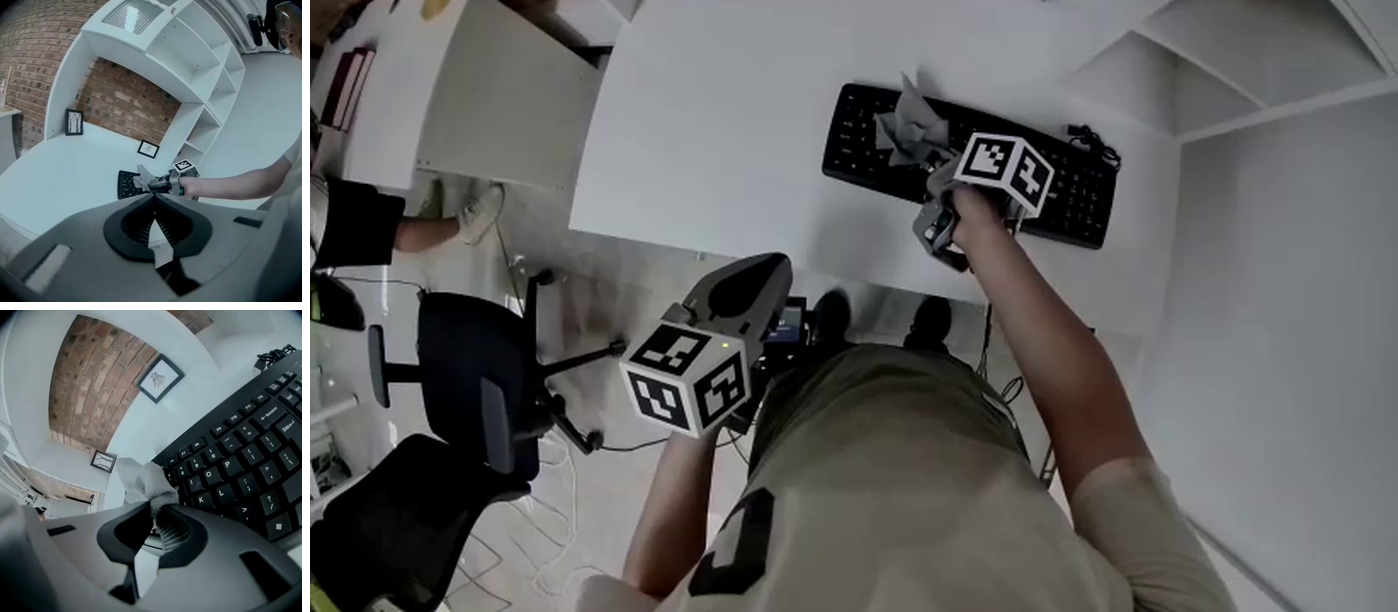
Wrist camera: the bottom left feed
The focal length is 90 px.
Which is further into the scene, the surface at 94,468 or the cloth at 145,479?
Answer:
The surface at 94,468.
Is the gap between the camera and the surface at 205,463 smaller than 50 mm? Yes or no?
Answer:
No.
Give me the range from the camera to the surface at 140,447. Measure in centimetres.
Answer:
It's about 29 cm away.
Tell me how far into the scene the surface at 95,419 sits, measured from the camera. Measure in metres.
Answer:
Roughly 0.47 m.
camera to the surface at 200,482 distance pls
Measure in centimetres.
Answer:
The depth is 8 cm.
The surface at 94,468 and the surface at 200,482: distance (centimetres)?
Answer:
It comes to 65 cm.
